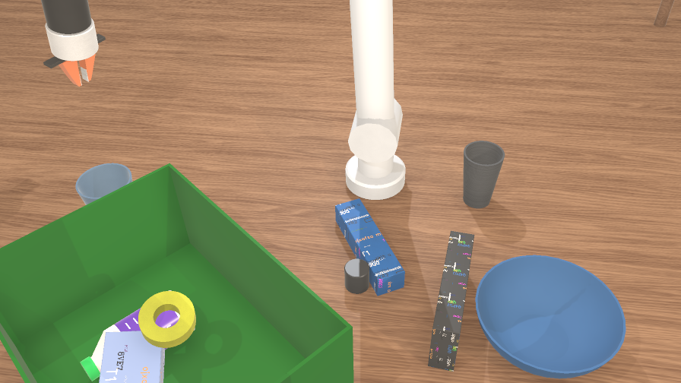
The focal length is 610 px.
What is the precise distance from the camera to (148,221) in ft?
3.07

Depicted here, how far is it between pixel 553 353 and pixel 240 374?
0.43 m

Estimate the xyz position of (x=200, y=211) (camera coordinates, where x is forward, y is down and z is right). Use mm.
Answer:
(897, 29, -205)

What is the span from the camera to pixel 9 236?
1.05 meters

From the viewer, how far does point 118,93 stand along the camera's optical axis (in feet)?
4.51

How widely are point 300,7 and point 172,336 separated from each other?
3.781ft

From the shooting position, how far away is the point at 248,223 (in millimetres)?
1054

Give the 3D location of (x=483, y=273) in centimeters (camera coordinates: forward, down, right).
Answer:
(95.8, 12.9, 22.3)

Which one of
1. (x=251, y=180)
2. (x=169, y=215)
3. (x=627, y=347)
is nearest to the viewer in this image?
(x=627, y=347)

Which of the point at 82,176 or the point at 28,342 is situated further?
the point at 82,176

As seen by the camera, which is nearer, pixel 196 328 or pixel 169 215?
pixel 196 328

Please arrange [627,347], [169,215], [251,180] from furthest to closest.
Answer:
1. [251,180]
2. [169,215]
3. [627,347]

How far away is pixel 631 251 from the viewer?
38.78 inches

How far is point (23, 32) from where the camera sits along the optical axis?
1.60 metres

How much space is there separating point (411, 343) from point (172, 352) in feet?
1.11

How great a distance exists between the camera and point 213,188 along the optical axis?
1124 mm

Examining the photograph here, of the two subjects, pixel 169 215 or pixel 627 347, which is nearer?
pixel 627 347

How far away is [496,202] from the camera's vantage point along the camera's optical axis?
1077 millimetres

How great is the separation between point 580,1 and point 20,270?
1489 millimetres

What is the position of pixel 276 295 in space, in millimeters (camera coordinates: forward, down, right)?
(819, 140, -86)

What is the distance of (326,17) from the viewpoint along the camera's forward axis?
1.62 meters

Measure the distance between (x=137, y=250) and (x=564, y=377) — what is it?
0.64m

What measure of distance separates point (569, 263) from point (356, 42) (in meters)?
0.45
